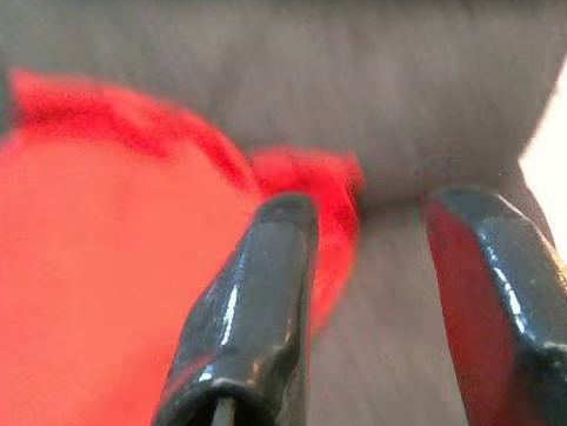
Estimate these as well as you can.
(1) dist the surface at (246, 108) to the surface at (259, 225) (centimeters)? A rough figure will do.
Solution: 40 cm
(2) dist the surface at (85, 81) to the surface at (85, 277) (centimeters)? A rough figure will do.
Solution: 22 cm
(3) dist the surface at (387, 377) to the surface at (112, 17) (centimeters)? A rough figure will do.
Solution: 42 cm
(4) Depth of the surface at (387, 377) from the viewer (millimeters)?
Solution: 340 mm
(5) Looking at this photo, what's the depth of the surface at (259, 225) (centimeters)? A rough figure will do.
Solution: 8 cm
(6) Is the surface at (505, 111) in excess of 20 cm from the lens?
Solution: Yes
